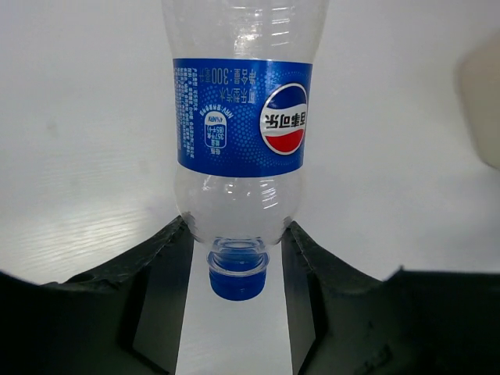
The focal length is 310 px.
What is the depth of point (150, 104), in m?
0.304
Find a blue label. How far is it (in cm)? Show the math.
Location: (242, 108)
Opposite edges: (240, 177), (243, 60)
Size in the image = sqrt((243 - 240)^2 + (177 - 60)^2) = 117 px
True size ≈ 3.9 cm
Depth = focal length * true size / size in the image = 310 * 3.9 / 117 = 10.3 cm
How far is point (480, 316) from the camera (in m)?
0.031
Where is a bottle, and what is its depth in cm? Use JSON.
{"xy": [244, 54], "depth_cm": 9.8}
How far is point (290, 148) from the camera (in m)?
0.111
